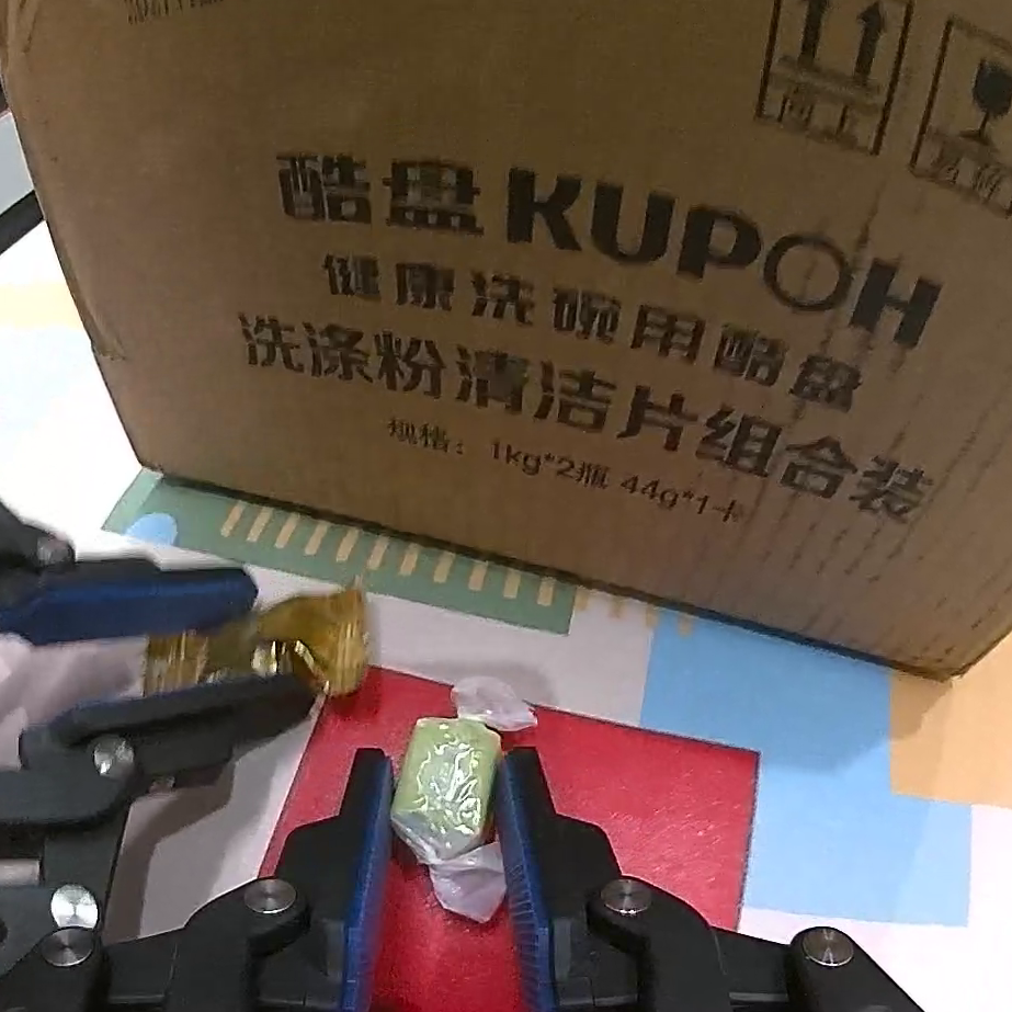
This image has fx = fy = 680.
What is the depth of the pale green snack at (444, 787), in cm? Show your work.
Actual span ≈ 2.7 cm
Opposite edges: (431, 863), (456, 719)
Apparent span = sqrt((456 - 431)^2 + (863 - 719)^2) = 146 px
Distance = focal length * actual span / apparent span = 680 * 2.7 / 146 = 12.6 cm
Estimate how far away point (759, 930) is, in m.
0.110
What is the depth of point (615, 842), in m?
0.123
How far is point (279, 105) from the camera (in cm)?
7.9
